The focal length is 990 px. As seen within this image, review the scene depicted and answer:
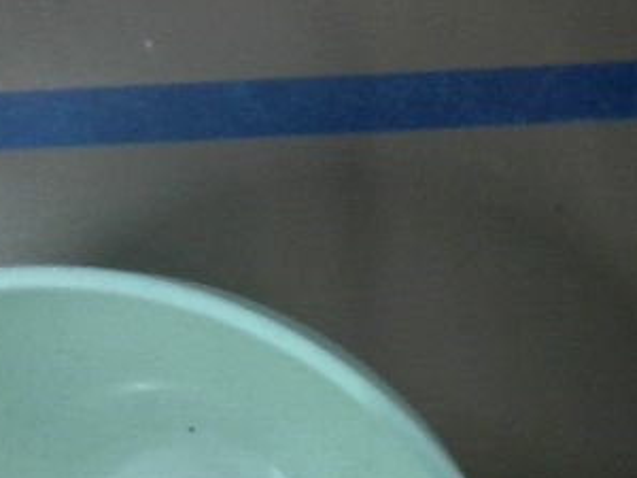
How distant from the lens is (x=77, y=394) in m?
0.175

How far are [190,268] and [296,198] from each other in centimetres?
2.4

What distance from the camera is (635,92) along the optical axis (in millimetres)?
172

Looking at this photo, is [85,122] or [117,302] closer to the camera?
[117,302]

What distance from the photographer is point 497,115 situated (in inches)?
6.91

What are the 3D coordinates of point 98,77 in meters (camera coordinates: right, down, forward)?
(-0.038, -0.028, 0.185)

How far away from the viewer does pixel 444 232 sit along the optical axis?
18.0 centimetres

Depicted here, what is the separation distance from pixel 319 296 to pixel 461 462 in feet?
0.138

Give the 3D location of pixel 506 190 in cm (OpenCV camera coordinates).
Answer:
(3.4, -0.9, 17.7)

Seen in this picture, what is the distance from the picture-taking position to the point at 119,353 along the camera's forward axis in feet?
0.562

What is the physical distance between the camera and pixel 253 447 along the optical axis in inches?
6.96

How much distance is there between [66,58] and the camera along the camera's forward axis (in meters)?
0.185

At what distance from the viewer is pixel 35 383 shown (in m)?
0.173

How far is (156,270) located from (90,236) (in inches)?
0.52

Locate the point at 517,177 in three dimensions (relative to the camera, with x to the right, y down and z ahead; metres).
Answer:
(0.036, -0.011, 0.177)

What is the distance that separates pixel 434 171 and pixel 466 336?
0.103ft

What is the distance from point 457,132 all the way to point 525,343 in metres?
0.041

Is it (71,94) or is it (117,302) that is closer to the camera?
(117,302)

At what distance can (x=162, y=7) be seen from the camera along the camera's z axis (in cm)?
18.1

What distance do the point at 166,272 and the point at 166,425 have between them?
0.029 metres
